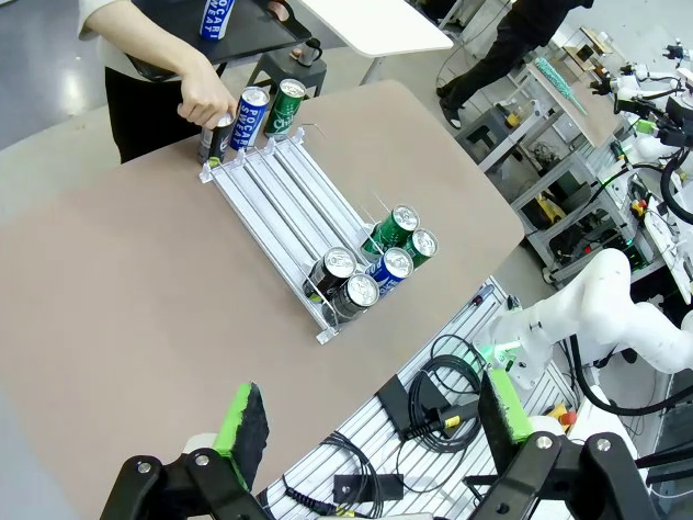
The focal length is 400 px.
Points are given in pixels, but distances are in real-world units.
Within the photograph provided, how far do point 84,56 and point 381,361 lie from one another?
231.7 centimetres

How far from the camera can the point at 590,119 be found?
1.844m

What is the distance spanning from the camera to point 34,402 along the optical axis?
42.4 centimetres

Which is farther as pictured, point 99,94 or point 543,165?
point 543,165

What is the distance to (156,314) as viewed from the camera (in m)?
0.562

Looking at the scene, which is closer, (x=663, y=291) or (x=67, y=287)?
(x=67, y=287)

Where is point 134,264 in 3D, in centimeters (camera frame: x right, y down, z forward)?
(-34.1, 0.7, 57.7)

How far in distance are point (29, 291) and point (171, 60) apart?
1.411 feet

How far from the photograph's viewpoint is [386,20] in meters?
1.297

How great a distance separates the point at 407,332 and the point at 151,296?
0.458m

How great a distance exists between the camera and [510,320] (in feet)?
3.164

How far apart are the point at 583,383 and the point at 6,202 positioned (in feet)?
7.138

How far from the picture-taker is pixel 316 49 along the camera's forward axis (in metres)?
1.622

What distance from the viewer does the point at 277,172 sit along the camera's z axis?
76.0 centimetres

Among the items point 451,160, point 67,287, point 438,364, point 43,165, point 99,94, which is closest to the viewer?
point 67,287

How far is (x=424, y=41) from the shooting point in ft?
4.376

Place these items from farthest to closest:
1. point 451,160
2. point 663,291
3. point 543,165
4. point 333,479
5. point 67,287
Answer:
point 543,165 > point 663,291 > point 451,160 > point 333,479 > point 67,287

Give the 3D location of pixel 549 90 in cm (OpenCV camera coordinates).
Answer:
(105.7, -88.2, 174.8)

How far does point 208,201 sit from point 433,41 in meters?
1.171

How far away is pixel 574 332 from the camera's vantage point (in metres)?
0.819

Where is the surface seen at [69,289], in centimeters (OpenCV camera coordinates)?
(-43.3, 4.4, 51.5)

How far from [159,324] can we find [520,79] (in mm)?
4030
